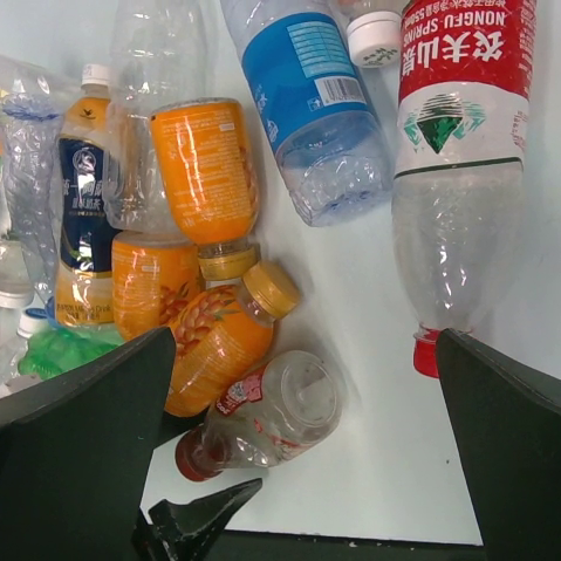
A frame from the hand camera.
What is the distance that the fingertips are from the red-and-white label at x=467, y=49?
0.147 meters

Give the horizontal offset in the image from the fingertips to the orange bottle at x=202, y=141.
left: 0.065 meters

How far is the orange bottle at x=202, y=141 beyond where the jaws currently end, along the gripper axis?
0.167 meters

